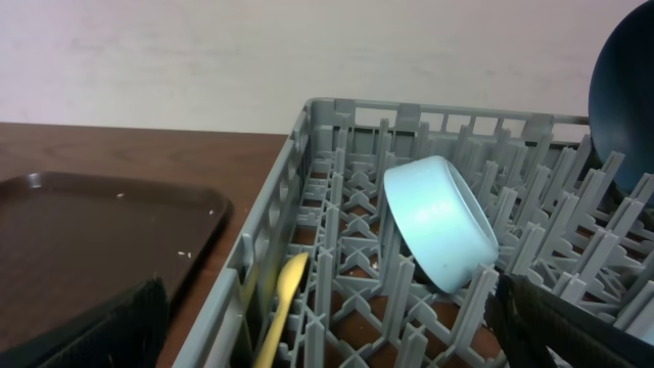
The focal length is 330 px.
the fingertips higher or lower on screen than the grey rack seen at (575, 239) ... lower
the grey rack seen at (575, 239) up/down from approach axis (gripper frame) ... 141mm down
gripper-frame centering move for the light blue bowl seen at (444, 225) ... 86mm to the right, 56mm down
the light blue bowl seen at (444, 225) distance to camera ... 238mm
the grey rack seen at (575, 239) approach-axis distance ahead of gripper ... 239mm
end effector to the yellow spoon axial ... 149mm
